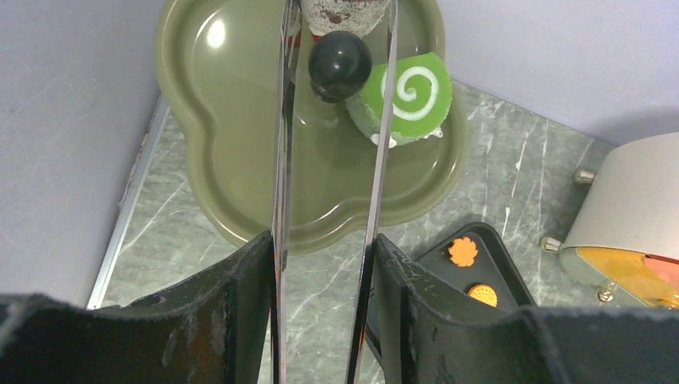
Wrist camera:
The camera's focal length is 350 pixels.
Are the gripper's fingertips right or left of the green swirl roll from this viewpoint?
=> Left.
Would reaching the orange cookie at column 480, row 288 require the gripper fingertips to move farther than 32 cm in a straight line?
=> Yes.
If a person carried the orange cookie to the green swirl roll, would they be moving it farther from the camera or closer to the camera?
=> Closer.
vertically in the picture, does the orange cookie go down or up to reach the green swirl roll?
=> Up.
